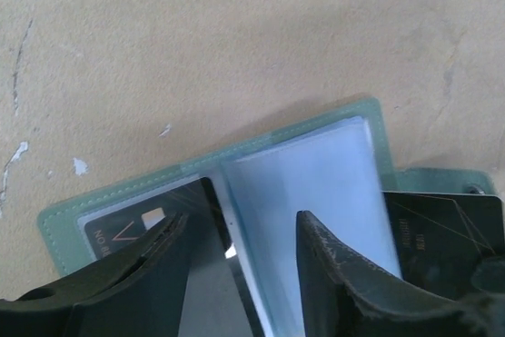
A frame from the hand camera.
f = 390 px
(1) how far is the black VIP credit card at column 445, row 225 in front of gripper along the direction its pointing
Solution: About 0.3in
(2) You're trying to reach the black VIP credit card at column 445, row 225. Move left or right?
Solution: Right
